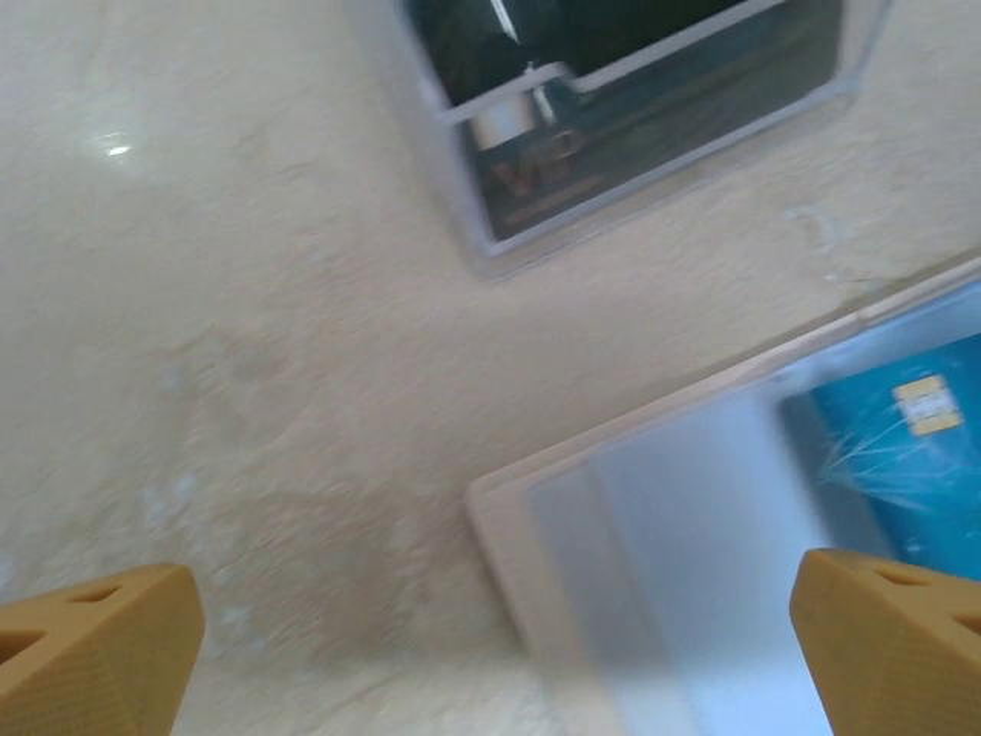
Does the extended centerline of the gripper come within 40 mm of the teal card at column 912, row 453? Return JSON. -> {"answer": false}
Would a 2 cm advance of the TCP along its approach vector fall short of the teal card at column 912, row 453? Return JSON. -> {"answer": true}
